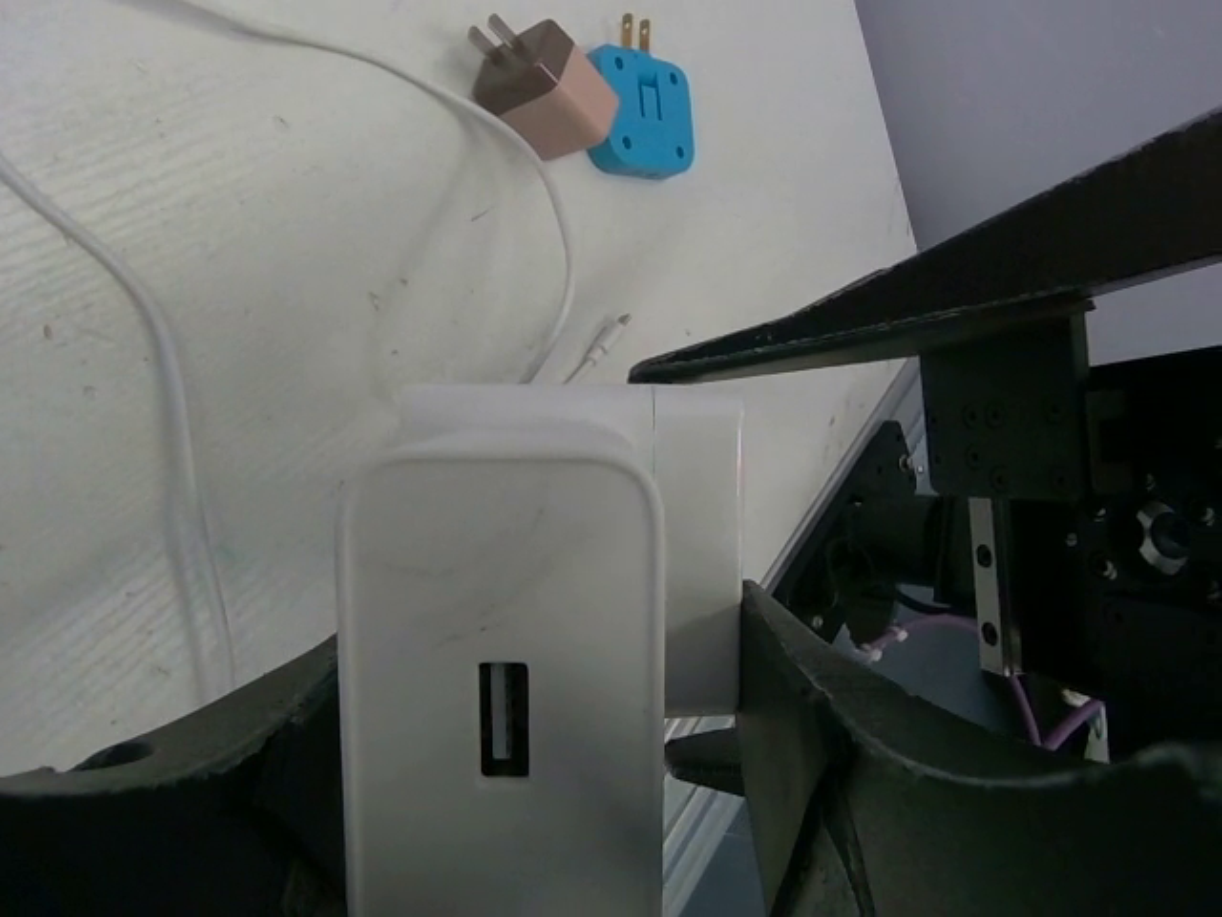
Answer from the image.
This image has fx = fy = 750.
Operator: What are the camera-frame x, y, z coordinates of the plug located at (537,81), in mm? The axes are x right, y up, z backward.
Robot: (-33, 148, -286)
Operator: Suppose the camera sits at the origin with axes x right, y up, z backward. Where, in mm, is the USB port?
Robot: (-13, -23, -80)
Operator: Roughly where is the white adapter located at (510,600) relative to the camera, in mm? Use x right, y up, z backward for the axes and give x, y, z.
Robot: (-12, -14, -78)
